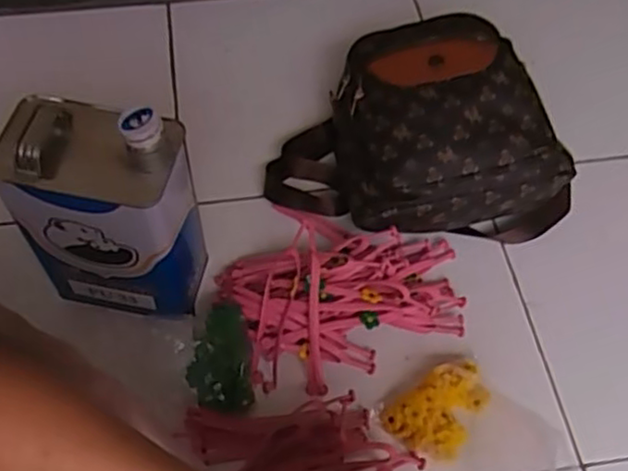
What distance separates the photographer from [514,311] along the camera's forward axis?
31.68 inches

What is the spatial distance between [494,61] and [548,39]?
372 millimetres

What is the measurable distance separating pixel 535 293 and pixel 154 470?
2.067 feet

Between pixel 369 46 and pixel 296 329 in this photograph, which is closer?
pixel 296 329

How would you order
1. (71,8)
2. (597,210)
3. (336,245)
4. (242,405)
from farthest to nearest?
(71,8), (597,210), (336,245), (242,405)

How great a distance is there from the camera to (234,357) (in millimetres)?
702

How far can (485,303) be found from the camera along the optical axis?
81.0 centimetres

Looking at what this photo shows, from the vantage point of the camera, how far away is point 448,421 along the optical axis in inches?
27.97

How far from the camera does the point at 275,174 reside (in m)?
0.867

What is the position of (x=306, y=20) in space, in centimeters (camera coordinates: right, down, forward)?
(-1.2, -34.3, 108.0)

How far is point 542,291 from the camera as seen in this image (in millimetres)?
813

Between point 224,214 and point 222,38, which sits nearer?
point 224,214

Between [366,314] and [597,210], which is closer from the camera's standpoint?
[366,314]

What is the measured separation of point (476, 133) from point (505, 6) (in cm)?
45.3

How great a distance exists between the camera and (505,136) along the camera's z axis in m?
0.753

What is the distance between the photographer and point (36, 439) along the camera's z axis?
0.872 ft

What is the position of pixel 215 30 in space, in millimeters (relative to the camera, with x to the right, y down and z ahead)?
(-156, -326, 1071)

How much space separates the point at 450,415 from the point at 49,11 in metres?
0.805

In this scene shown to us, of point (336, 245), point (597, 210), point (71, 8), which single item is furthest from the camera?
point (71, 8)

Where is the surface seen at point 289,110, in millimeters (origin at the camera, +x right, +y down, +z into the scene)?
(-41, -210, 1132)

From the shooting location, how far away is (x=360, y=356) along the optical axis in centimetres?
74.9

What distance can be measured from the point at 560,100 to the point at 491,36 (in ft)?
1.079
